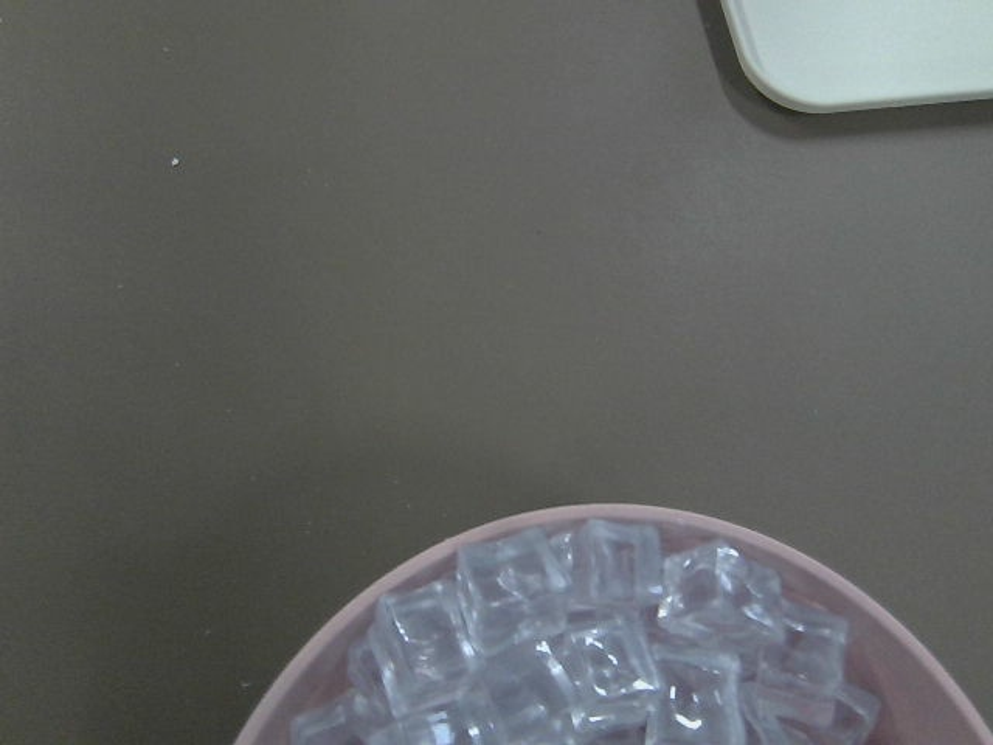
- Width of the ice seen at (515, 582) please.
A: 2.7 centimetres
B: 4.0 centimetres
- A
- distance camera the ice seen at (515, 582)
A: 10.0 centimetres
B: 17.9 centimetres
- B
